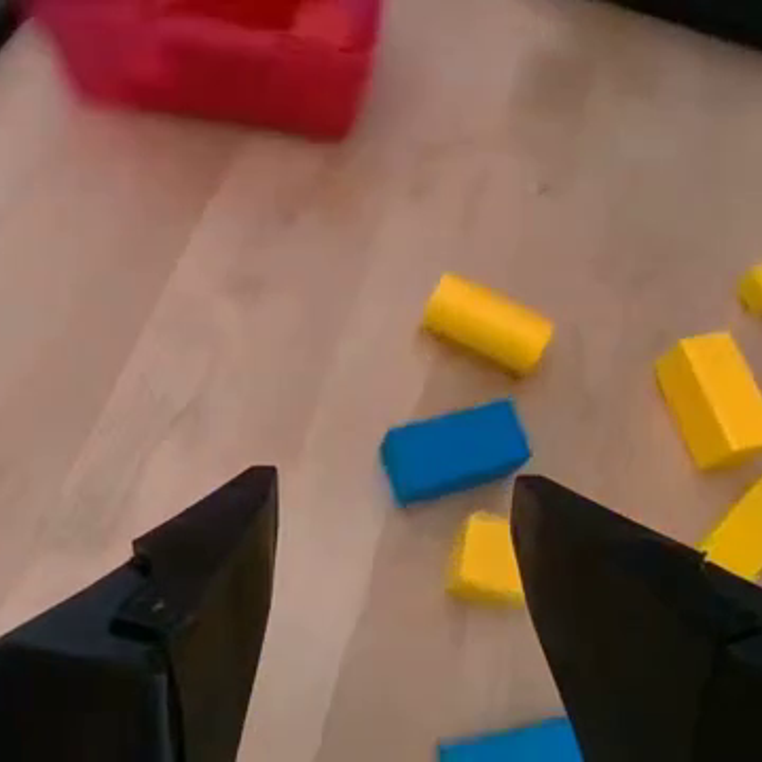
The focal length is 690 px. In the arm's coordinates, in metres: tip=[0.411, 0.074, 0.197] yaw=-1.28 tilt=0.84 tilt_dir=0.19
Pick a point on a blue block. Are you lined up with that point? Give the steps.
Blue block: at (456, 449)
Where the gripper would land if lowered vertically: (319, 653)
Offset right in the image ≈ 0.057 m
Offset up in the image ≈ 0.081 m
Image right, in the arm's axes = (cos(yaw), sin(yaw)) = (cos(-1.28), sin(-1.28)) = (0.287, -0.958)
Image up, in the arm's axes = (-sin(yaw), cos(yaw)) = (0.958, 0.287)
Move = offset right × image right + offset up × image up = 0.057 × (0.287, -0.958) + 0.081 × (0.958, 0.287) = (0.094, -0.031) m
Goal = tip + move = (0.411, 0.074) + (0.094, -0.031) = (0.505, 0.043) m
Distance to move = √(0.094² + (-0.031)²) = 0.099 m
Lined up (within 0.02 m)? 0.099 ≥ 0.02, so no
